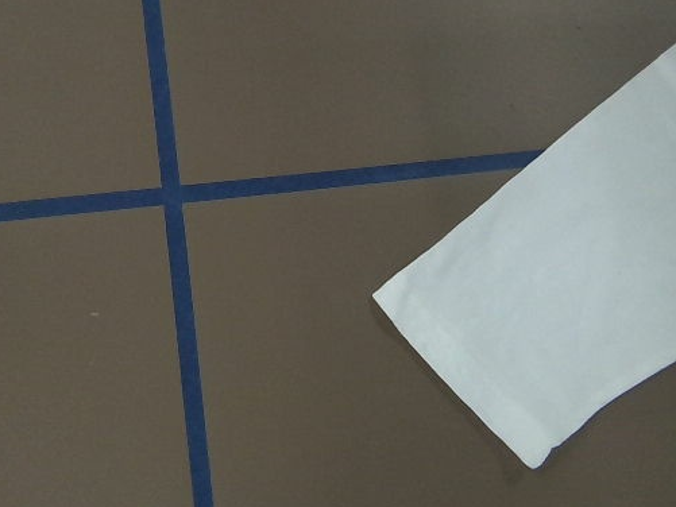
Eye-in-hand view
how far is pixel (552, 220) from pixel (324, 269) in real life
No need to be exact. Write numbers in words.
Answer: fourteen centimetres
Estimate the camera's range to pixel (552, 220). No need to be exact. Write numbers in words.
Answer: thirty-seven centimetres
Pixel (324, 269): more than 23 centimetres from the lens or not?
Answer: yes
